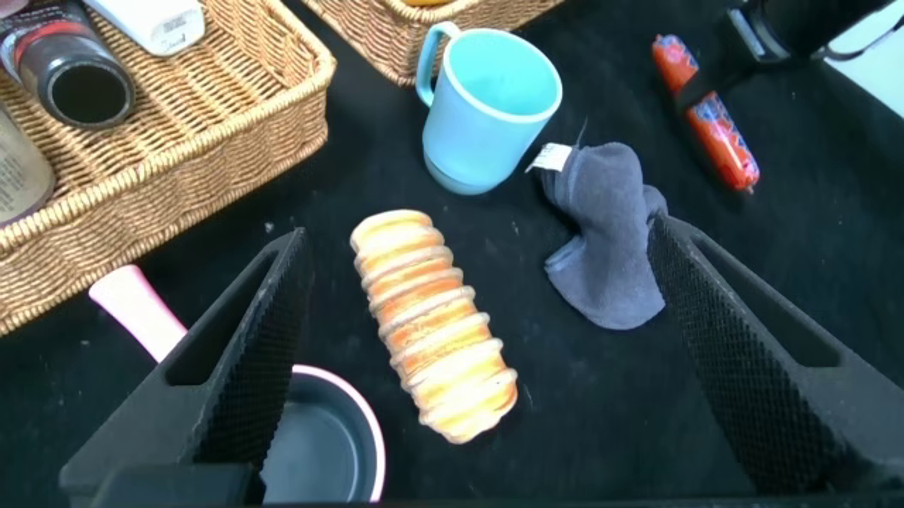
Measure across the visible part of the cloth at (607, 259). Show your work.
True size ≈ 13.7 cm
Opposite edges: (599, 146), (612, 328)
Size in the image = √((612 − 599)² + (328 − 146)²) = 182 px
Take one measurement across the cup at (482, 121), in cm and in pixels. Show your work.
True size ≈ 11.3 cm
Opposite edges: (470, 194), (498, 31)
Size in the image = √((498 − 470)² + (194 − 31)²) = 165 px
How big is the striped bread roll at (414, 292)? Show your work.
True size ≈ 14.1 cm
Opposite edges: (374, 216), (487, 430)
Size in the image = √((487 − 374)² + (430 − 216)²) = 242 px
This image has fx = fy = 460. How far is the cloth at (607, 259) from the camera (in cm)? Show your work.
Distance = focal length × true size / size in the image = 460 × 13.7 / 182 = 34.6 cm
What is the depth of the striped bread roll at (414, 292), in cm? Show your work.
Distance = focal length × true size / size in the image = 460 × 14.1 / 242 = 26.8 cm
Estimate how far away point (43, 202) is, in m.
0.26
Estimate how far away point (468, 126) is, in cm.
28.7
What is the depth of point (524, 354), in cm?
30.4
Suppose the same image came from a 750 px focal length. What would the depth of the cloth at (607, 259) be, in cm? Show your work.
Distance = focal length × true size / size in the image = 750 × 13.7 / 182 = 56.5 cm
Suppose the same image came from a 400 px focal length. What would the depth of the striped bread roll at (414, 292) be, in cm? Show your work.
Distance = focal length × true size / size in the image = 400 × 14.1 / 242 = 23.3 cm
